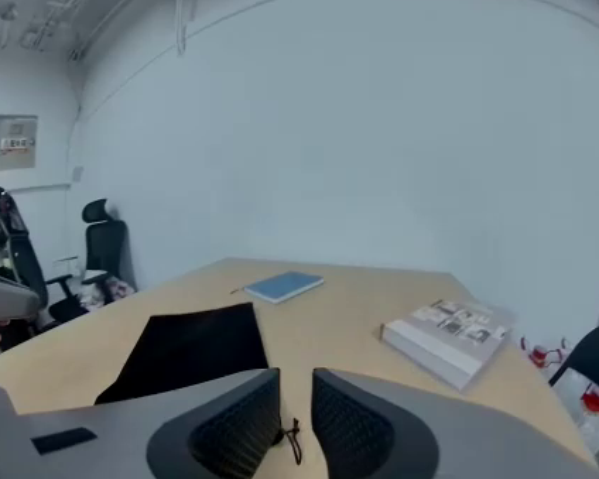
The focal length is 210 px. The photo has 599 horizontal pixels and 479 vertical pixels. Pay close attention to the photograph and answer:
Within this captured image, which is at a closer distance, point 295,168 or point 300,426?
point 300,426

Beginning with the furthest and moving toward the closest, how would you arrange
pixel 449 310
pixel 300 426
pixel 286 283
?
pixel 286 283 → pixel 449 310 → pixel 300 426

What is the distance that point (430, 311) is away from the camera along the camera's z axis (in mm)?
360

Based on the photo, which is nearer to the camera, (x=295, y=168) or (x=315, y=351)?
(x=315, y=351)

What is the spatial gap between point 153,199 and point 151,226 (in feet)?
0.59

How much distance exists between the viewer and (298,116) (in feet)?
2.78

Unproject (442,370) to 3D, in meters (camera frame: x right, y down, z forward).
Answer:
(0.200, 0.176, 0.227)

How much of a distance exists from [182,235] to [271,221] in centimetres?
60.2

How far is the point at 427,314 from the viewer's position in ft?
1.15

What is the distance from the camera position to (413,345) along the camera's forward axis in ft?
0.91

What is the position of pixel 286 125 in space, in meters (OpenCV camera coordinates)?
(-0.056, -0.493, 0.870)

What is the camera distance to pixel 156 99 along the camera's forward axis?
1102 millimetres

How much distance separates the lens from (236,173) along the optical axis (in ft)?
3.23

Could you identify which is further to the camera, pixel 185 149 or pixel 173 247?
pixel 173 247

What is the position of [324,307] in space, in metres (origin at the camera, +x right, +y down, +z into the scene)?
(0.059, 0.159, 0.480)

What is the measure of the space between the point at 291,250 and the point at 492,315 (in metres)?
0.76

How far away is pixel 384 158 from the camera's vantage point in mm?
760

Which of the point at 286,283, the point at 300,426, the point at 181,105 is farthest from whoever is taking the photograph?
the point at 181,105

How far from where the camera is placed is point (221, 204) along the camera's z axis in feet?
3.40

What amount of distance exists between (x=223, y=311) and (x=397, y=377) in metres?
0.37

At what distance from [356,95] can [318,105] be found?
15.7 cm

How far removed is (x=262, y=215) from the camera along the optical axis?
96.7 centimetres

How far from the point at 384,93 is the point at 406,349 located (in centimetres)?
86.9
